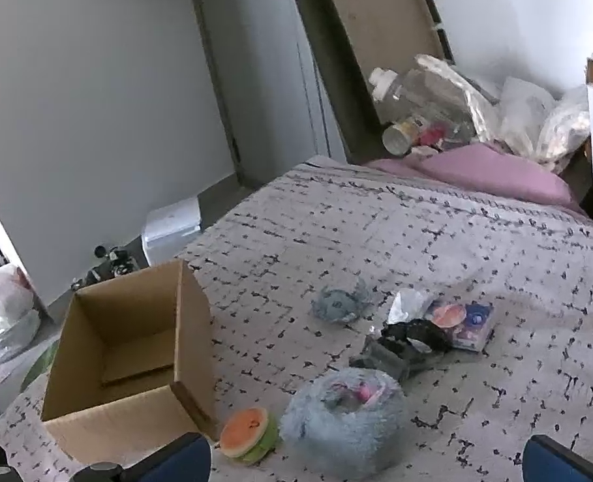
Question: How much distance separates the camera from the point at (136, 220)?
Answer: Somewhere near 167.4cm.

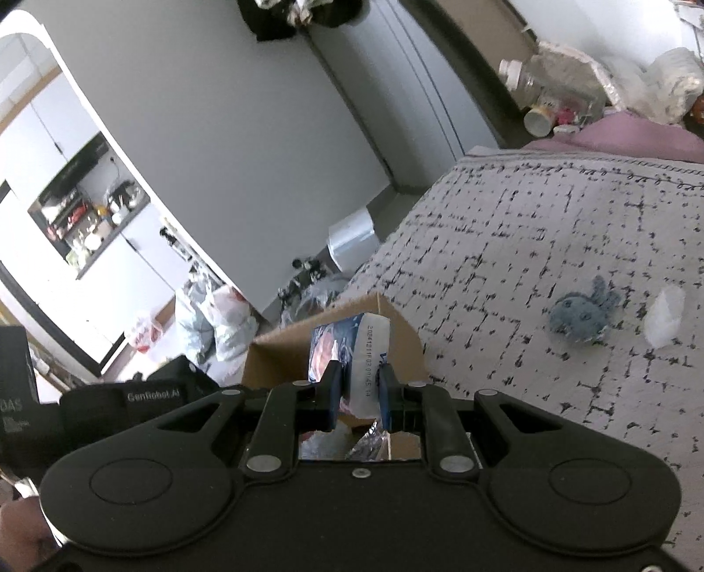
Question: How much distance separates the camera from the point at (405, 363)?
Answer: Somewhere near 25.4cm.

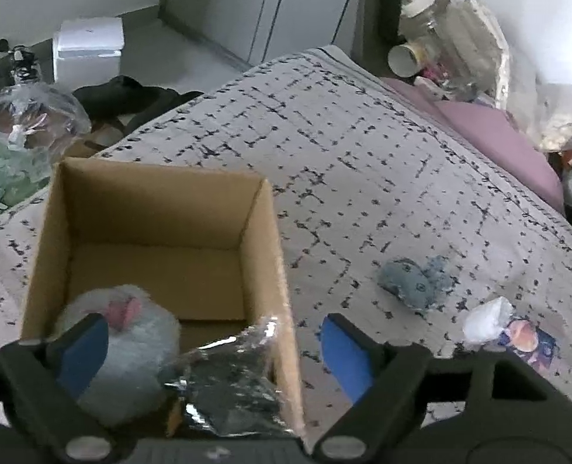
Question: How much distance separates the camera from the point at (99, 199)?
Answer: Somewhere near 30.2cm.

